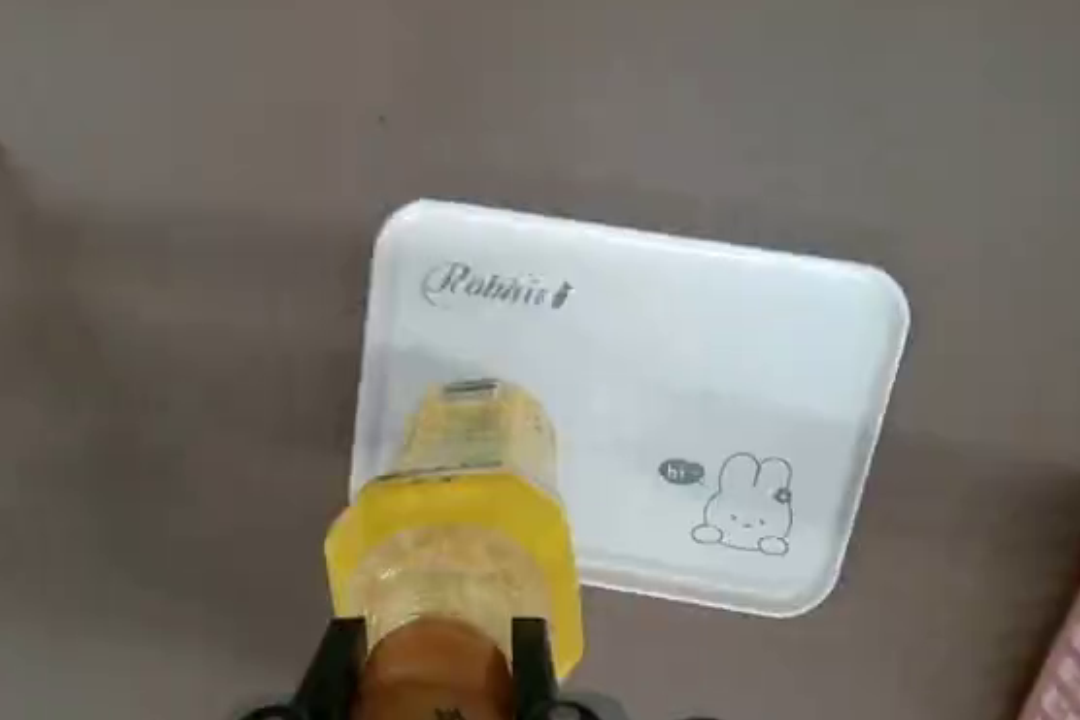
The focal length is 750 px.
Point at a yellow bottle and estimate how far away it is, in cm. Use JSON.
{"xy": [453, 546], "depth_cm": 17.3}
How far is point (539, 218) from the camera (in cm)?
43.3
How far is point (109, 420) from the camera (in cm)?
49.6
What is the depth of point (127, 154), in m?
0.453
